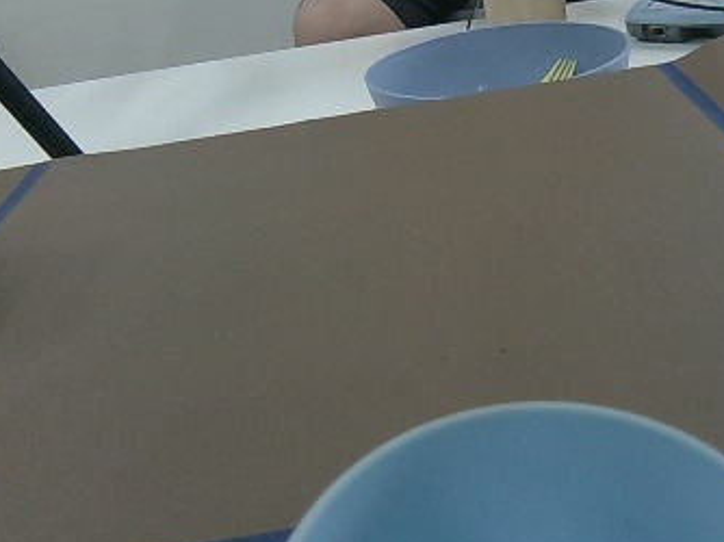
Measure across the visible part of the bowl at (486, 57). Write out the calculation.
Real span ≈ 19.6 cm
Opposite edges: (368, 78), (625, 37)
Span in pixels = √((625 − 368)² + (78 − 37)²) = 260 px
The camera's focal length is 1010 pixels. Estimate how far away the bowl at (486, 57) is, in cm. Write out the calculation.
Distance from the camera = focal length × real span / span in pixels = 1010 × 19.6 / 260 = 76.1 cm
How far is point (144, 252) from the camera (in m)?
0.489
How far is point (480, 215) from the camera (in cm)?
47.3
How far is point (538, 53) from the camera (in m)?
0.819
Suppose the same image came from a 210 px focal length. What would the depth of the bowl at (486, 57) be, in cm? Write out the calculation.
Distance from the camera = focal length × real span / span in pixels = 210 × 19.6 / 260 = 15.8 cm
